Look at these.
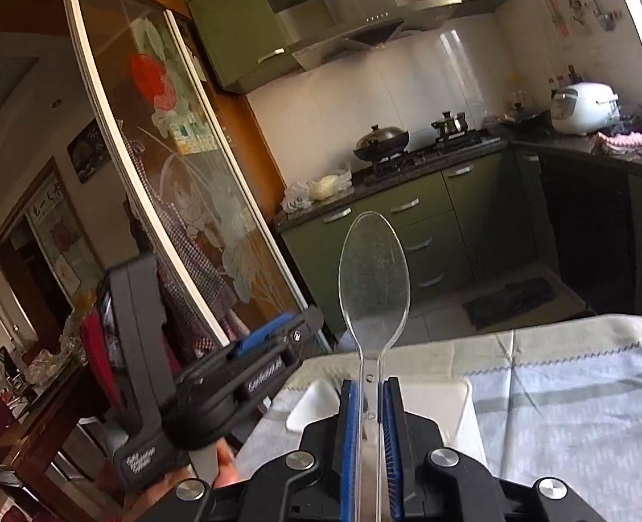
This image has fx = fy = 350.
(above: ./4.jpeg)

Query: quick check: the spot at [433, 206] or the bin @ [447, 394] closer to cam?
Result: Comparing the spot at [433, 206] and the bin @ [447, 394], the smaller distance from the camera belongs to the bin @ [447, 394].
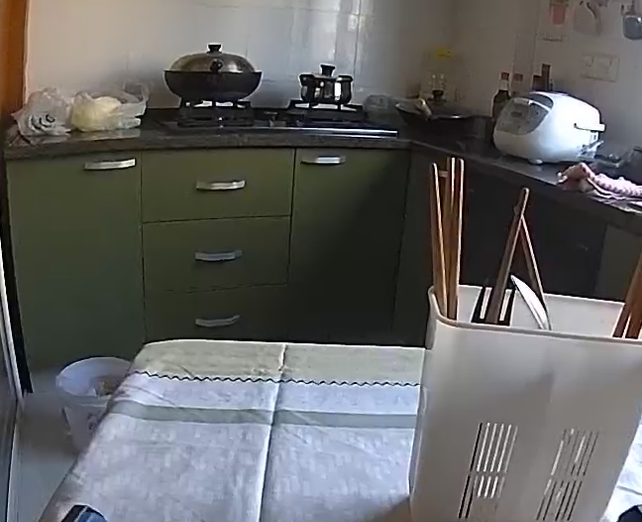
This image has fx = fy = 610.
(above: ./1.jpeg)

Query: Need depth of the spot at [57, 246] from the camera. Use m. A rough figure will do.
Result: The spot at [57, 246] lies at roughly 1.7 metres from the camera.
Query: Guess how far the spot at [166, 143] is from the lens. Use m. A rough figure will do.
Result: The range from the camera to the spot at [166, 143] is 1.7 metres.
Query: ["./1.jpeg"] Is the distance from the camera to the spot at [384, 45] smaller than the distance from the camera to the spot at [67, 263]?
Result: nope
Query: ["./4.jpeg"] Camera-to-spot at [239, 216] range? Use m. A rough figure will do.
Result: Seen from the camera, the spot at [239, 216] lies at a depth of 1.5 metres.
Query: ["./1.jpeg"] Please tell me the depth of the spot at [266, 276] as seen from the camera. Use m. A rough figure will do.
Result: The camera sees the spot at [266, 276] at a depth of 2.0 metres.
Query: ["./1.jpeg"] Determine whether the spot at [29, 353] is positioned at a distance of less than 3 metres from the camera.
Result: yep
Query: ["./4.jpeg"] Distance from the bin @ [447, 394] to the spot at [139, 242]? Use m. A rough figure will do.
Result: The actual distance between the spot at [139, 242] and the bin @ [447, 394] is close to 1.3 metres.
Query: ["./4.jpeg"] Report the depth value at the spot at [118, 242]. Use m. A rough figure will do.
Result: The camera sees the spot at [118, 242] at a depth of 2.6 metres.
